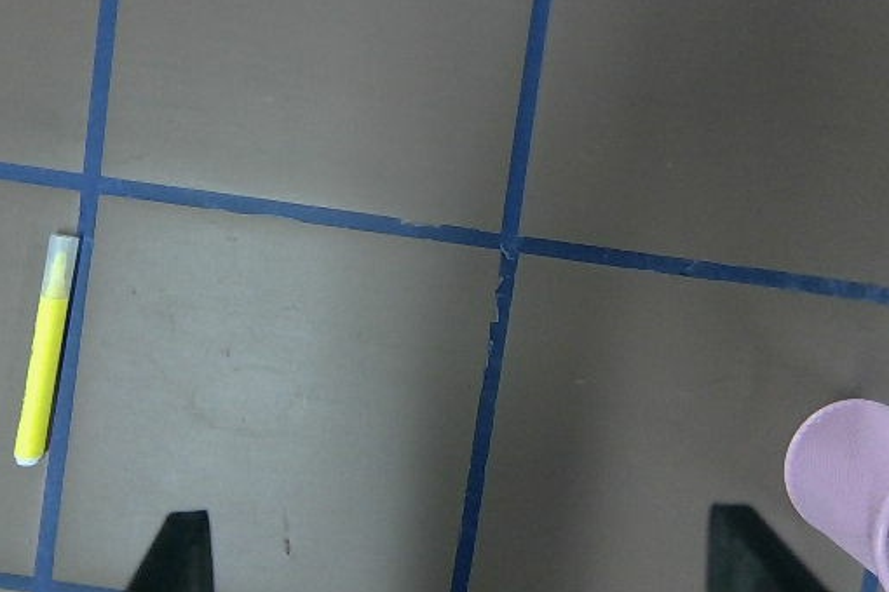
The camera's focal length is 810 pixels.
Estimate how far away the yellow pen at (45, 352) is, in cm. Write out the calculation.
True size ≈ 13.1 cm
Edge pixels: (26, 466), (65, 236)
Size in pixels = √((65 - 26)² + (466 - 236)²) = 233 px
Distance = focal length × true size / size in pixels = 810 × 13.1 / 233 = 45.5 cm
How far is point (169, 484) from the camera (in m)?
0.45
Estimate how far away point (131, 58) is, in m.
0.43
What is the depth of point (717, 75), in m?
0.43
